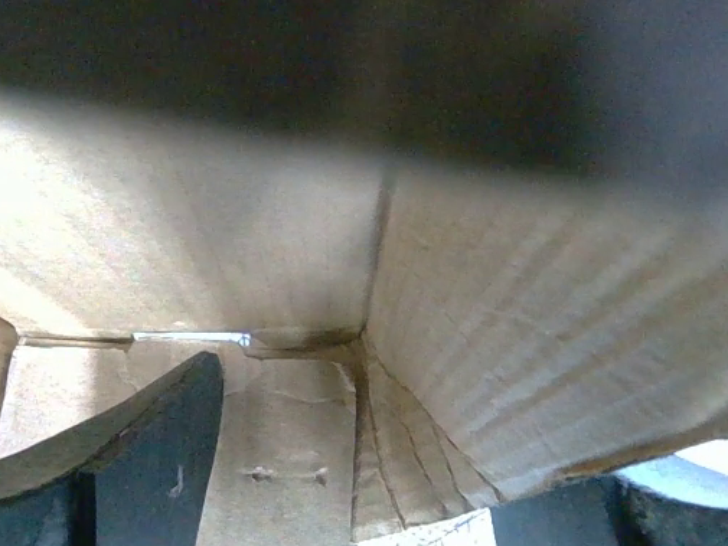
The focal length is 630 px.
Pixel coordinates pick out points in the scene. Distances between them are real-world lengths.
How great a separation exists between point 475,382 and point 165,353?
89mm

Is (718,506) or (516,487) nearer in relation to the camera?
(718,506)

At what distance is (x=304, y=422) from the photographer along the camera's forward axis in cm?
14.0

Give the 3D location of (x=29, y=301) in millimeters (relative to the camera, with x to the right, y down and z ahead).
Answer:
(-74, 6, 134)

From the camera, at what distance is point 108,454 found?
8.0cm

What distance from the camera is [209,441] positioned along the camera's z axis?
0.127m

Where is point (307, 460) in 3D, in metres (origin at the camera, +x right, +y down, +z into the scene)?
(-0.013, 0.042, 0.140)

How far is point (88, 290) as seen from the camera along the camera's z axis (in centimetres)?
12.6

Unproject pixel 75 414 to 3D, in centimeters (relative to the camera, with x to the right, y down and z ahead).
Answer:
(-7.2, 3.5, 15.2)

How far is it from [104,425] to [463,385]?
55 mm

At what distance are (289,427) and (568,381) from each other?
0.080m

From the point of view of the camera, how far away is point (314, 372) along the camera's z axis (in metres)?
0.140

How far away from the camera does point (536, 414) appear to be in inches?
3.28

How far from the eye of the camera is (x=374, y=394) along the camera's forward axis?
13.7 centimetres

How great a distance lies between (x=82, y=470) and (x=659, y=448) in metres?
0.068

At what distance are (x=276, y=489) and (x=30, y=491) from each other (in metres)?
0.086

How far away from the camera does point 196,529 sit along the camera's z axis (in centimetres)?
11.7

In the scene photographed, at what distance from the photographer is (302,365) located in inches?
5.55

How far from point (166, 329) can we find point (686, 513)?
12.5 cm
